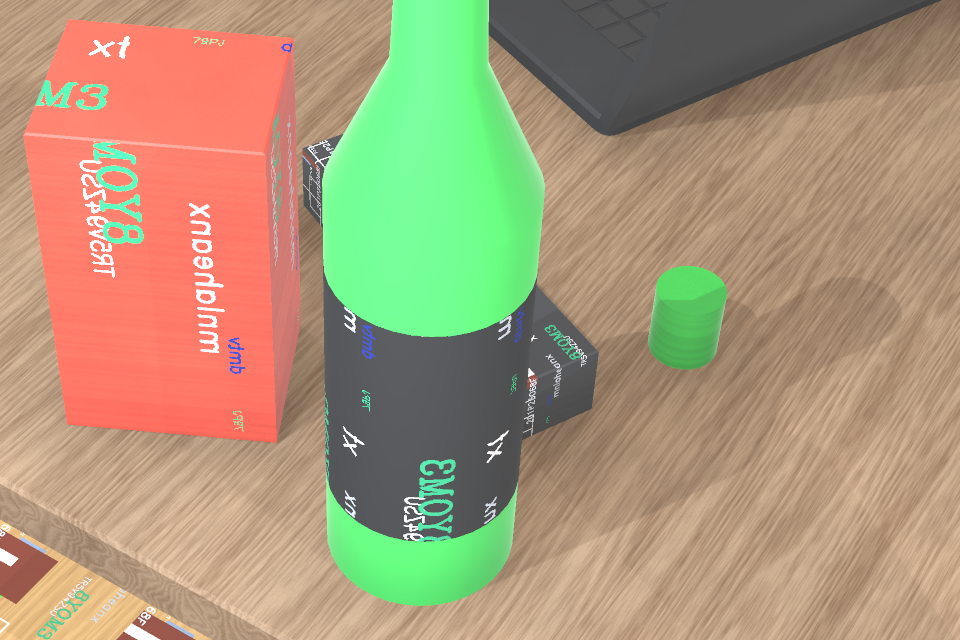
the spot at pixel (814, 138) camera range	38.8in
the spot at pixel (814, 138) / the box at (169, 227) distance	15.1in
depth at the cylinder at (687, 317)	33.1in
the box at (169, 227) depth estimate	29.0in
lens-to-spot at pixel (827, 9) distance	38.9in
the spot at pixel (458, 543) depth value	29.1in
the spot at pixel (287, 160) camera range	30.5in
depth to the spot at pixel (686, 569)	30.8in
